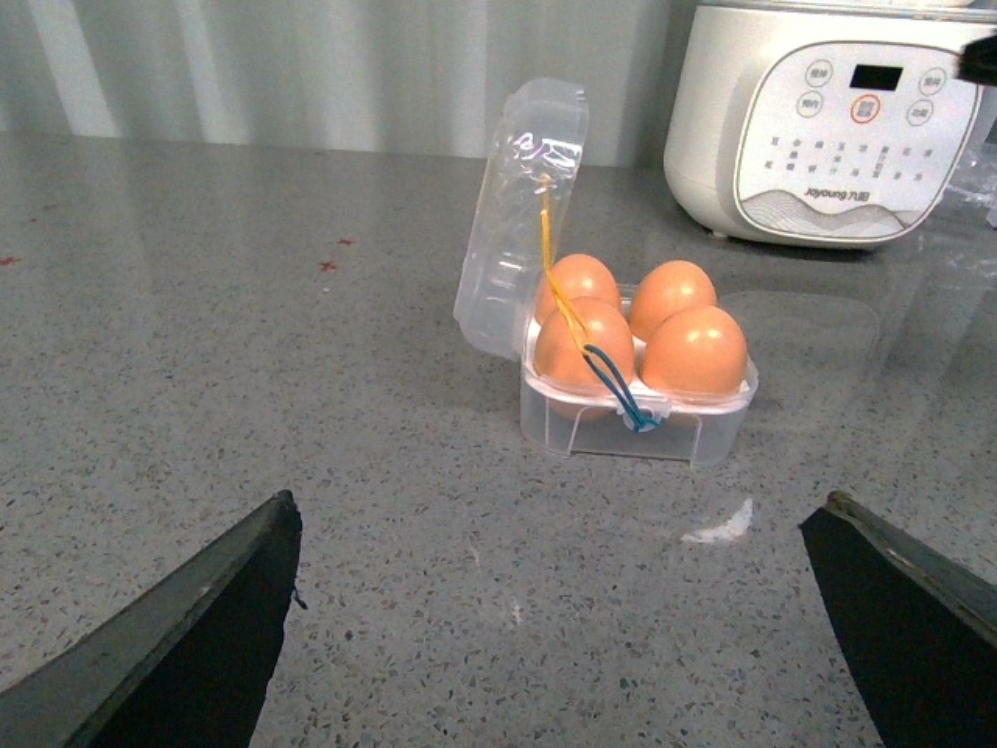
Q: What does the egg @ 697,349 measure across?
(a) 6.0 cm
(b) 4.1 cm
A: b
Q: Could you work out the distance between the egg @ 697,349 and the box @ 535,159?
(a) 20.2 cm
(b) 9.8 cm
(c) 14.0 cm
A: b
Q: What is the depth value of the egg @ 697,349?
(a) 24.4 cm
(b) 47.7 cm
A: a
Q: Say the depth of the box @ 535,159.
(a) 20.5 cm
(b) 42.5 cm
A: a
